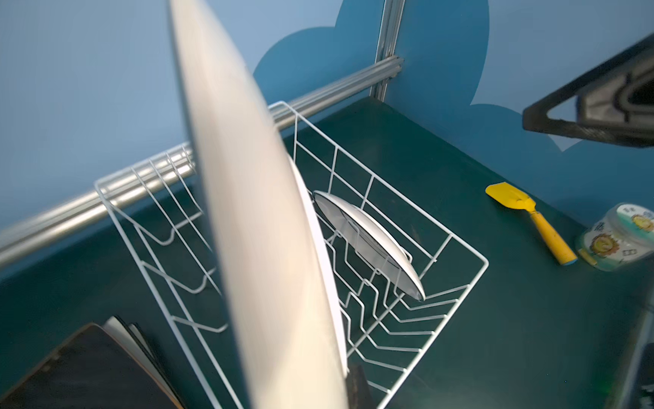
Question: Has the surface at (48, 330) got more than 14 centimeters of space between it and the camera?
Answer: Yes.

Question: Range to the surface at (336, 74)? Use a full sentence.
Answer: From the lens, the surface at (336, 74) is about 66.2 centimeters away.

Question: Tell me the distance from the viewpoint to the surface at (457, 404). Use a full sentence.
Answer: In this image, the depth of the surface at (457, 404) is roughly 30.7 centimeters.

